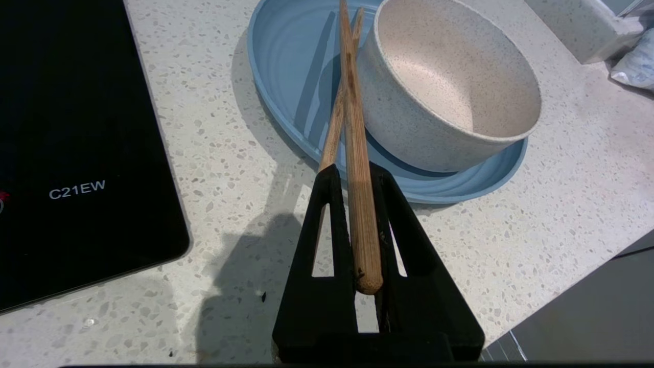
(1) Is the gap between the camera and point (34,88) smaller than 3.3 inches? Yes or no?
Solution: No.
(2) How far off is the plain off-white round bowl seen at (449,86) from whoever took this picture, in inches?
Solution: That's 10.2 inches.
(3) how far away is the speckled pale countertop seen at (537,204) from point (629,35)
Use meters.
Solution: Looks like 0.266 meters.
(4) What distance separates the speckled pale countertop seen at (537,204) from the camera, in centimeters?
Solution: The camera is 24.1 centimeters from the speckled pale countertop seen at (537,204).
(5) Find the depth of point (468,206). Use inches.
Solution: It's about 8.7 inches away.
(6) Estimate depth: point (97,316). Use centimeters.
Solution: The camera is 13.4 centimeters from point (97,316).
